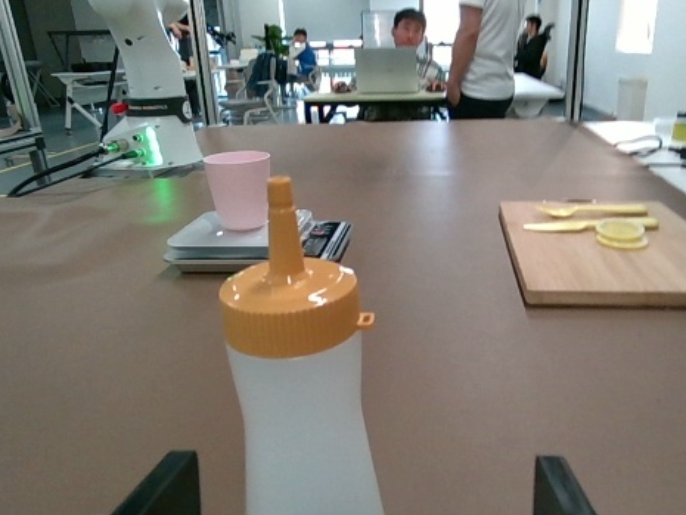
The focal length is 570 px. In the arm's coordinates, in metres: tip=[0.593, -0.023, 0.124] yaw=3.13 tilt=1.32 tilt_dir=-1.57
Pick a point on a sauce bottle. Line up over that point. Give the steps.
Sauce bottle: at (303, 449)
Going straight down, the gripper lands: below the picture
Gap right in the picture ≈ -0.032 m
Gap up in the picture ≈ 0.050 m
Picture right, in the arm's axes = (cos(yaw), sin(yaw)) = (cos(3.13), sin(3.13)) = (-1.000, 0.012)
Picture up, in the arm's axes = (-sin(yaw), cos(yaw)) = (-0.012, -1.000)
Move = gap right × picture right + gap up × picture up = -0.032 × (-1.000, 0.012) + 0.050 × (-0.012, -1.000) = (0.031, -0.050) m
New position = tip + move = (0.593, -0.023) + (0.031, -0.050) = (0.624, -0.073) m
Distance to move = √(0.031² + (-0.050)²) = 0.059 m
Lined up already (within 0.02 m)? 0.059 ≥ 0.02, so no
